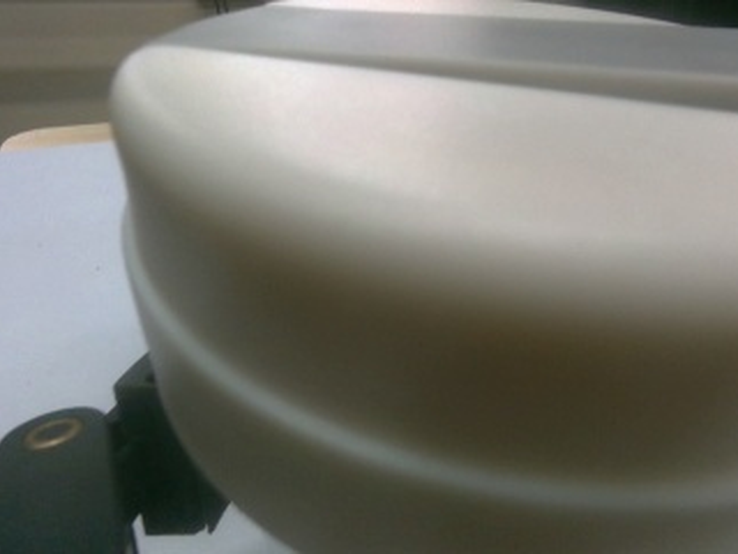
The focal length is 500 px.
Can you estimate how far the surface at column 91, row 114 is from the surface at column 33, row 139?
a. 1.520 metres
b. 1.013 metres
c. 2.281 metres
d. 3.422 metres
b.
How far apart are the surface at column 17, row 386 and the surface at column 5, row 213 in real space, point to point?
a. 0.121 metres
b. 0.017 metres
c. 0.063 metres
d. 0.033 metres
a.
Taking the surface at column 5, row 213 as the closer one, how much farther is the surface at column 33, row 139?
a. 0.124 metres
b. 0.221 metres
a.
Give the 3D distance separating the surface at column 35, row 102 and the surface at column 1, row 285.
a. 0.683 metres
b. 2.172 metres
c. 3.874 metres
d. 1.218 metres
d.
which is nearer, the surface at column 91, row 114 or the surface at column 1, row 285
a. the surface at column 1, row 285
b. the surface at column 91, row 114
a.
